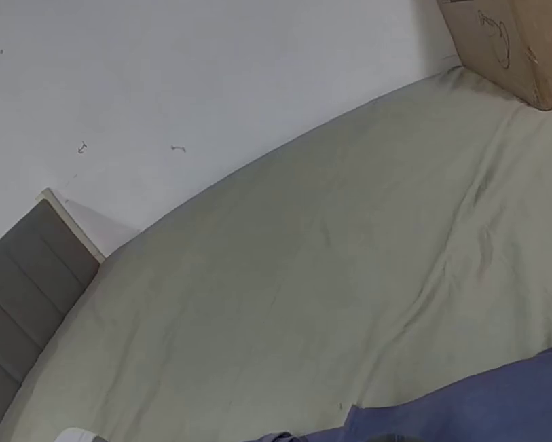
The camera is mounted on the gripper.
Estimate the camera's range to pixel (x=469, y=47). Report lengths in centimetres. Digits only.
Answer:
84.6
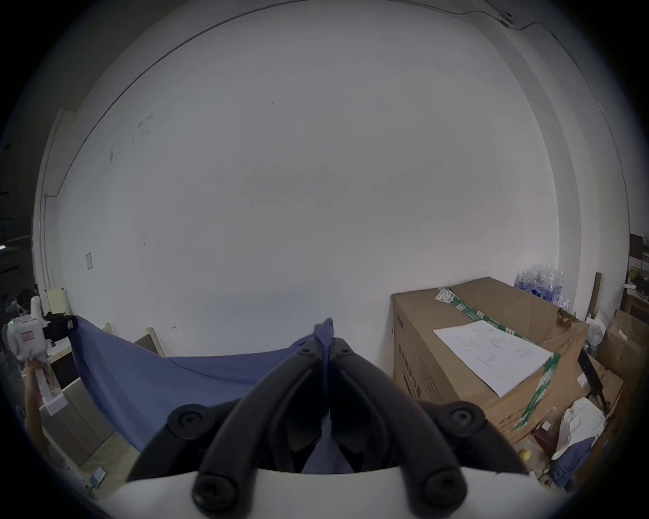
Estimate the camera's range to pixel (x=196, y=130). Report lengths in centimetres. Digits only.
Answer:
75.3
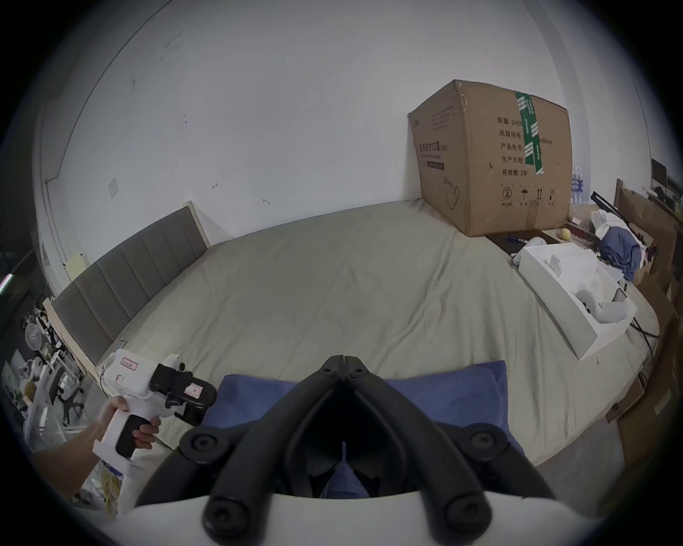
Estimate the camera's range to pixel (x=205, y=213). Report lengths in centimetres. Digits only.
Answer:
122.9
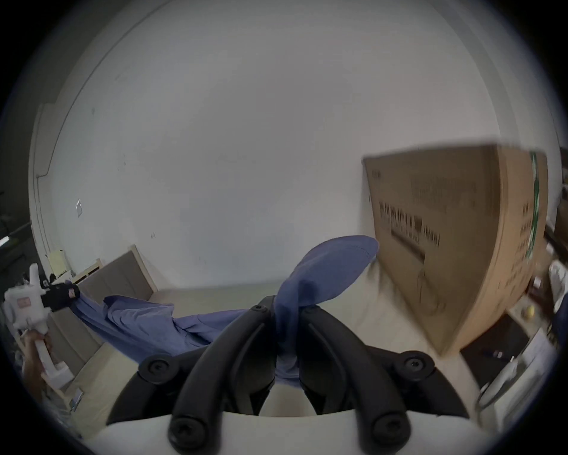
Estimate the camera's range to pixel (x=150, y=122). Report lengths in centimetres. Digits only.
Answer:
67.9
